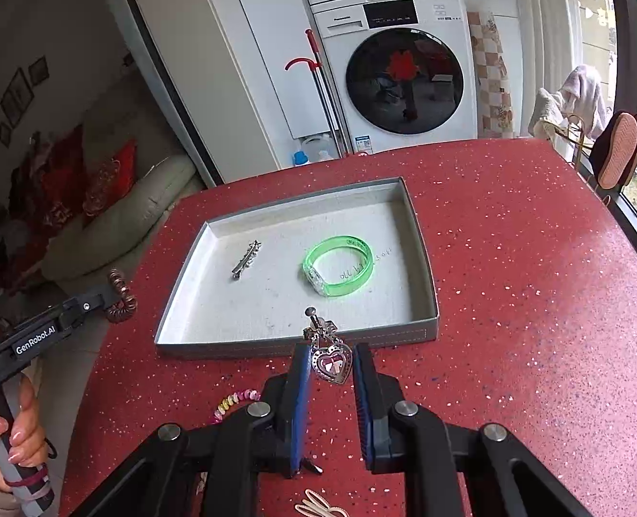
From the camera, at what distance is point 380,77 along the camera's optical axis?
1.03 meters

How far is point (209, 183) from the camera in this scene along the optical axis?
1232 millimetres

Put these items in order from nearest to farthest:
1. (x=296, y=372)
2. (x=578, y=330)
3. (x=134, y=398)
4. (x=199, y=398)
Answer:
(x=296, y=372) → (x=578, y=330) → (x=199, y=398) → (x=134, y=398)

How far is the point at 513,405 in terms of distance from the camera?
173mm

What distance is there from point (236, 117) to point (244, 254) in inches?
31.47

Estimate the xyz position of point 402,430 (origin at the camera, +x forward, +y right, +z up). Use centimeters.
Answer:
(6.5, 2.1, -4.4)

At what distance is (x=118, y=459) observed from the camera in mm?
227

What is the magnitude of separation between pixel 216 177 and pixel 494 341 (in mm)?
1217

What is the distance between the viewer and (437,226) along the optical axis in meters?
0.33

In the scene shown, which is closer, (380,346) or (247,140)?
(380,346)

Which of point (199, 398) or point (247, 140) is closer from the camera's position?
point (199, 398)

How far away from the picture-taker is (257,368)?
27.0 cm

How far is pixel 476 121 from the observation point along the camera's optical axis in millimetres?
1115

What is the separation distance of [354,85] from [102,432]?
1324mm

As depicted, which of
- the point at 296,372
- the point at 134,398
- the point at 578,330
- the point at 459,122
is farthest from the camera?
the point at 459,122

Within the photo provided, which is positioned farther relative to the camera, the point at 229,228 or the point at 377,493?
the point at 229,228

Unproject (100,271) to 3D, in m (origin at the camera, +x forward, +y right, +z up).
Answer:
(1.068, -0.982, -0.040)

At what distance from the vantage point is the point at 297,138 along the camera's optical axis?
135.9cm

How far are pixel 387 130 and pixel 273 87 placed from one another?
1.795 feet

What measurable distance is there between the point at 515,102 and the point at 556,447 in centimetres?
147.2

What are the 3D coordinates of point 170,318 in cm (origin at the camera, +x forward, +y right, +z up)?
(31.7, -17.8, -6.9)

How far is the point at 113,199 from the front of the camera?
114.0cm

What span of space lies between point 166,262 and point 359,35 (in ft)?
3.54
